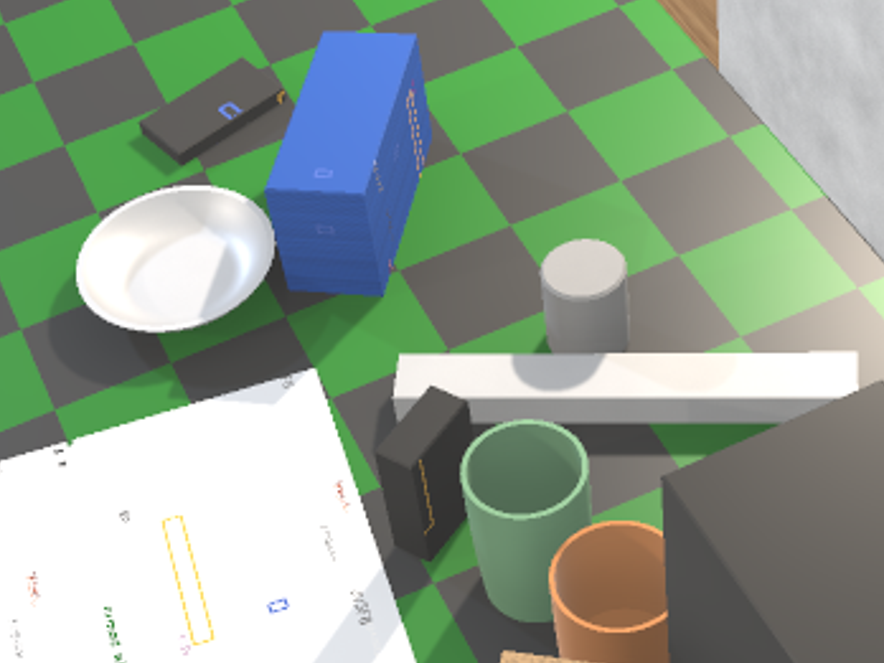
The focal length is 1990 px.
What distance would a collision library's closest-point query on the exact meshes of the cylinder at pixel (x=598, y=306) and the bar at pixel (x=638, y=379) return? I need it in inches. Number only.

0.2

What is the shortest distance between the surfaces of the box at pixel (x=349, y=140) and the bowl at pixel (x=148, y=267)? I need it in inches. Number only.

0.2

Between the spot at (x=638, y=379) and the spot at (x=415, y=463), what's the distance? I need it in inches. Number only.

4.5

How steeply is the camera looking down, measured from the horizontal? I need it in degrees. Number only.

47

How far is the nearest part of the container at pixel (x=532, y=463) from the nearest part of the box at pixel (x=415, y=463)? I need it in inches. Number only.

0.7

